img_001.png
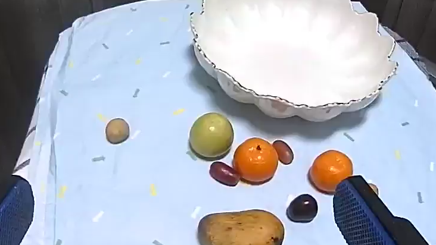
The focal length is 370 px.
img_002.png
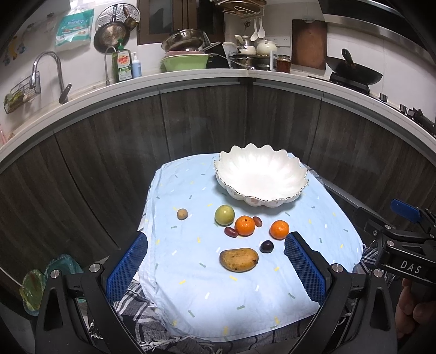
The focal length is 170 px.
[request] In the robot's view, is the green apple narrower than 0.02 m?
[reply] no
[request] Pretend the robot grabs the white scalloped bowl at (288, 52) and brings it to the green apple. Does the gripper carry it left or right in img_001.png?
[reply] left
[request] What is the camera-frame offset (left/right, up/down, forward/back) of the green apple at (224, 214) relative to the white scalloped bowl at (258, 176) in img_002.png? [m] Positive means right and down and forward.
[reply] -0.118, 0.096, -0.159
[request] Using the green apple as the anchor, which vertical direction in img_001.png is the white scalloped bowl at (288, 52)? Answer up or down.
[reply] up
